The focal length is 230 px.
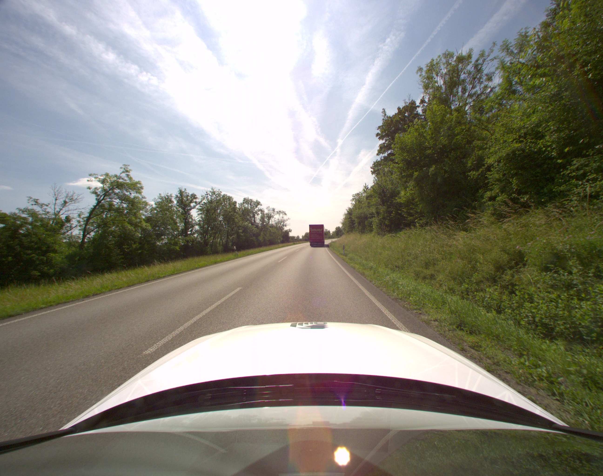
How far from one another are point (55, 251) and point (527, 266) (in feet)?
105

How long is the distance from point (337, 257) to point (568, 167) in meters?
13.3

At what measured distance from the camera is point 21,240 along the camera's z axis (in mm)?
19847

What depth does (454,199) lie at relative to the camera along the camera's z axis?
11.0 meters

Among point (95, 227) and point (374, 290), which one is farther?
point (95, 227)

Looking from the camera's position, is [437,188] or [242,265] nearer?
[437,188]

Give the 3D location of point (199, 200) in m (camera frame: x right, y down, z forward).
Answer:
(-22.04, -7.31, 46.60)

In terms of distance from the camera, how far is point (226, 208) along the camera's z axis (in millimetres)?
54557

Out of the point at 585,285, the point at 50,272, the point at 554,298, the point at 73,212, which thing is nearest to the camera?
the point at 585,285

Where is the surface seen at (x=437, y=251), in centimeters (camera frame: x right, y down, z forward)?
(501, 54, 860)

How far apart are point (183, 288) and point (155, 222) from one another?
30743 millimetres

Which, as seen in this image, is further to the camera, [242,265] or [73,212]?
[73,212]

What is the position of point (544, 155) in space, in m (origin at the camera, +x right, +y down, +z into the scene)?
(6.89, -2.30, 6.51)

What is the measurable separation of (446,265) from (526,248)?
7.33 ft

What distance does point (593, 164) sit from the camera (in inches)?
197

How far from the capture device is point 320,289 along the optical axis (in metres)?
6.87

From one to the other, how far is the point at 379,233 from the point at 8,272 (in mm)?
31723

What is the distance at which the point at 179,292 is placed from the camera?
6686 millimetres

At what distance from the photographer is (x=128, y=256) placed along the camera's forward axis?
1038 inches

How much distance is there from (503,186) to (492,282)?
4640mm

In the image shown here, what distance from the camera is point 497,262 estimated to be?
550 cm

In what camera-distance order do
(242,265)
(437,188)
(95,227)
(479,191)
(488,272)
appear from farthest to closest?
(95,227)
(242,265)
(437,188)
(479,191)
(488,272)

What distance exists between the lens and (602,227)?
443cm
